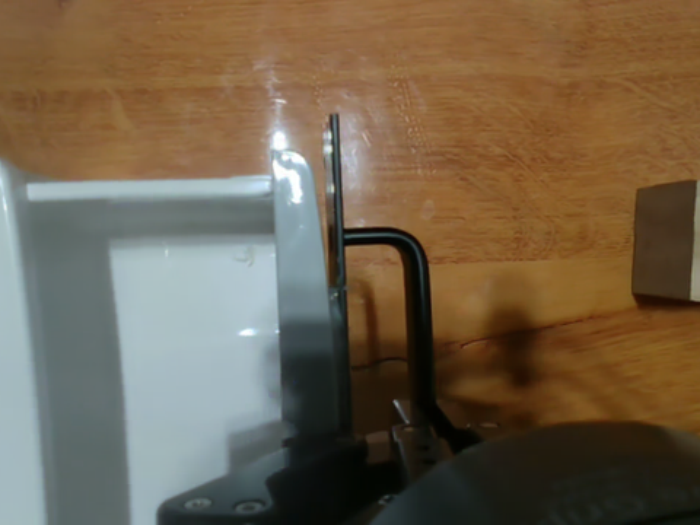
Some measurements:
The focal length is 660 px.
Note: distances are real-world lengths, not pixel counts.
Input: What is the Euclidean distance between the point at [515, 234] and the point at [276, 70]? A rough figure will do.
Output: 160 mm.
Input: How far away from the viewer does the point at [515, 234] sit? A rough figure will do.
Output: 373 mm.
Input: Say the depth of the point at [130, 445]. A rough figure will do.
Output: 253 mm.
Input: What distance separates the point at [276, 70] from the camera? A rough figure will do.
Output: 360 mm.
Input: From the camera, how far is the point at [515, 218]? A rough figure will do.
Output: 372 mm.
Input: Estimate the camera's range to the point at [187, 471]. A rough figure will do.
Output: 256 mm.
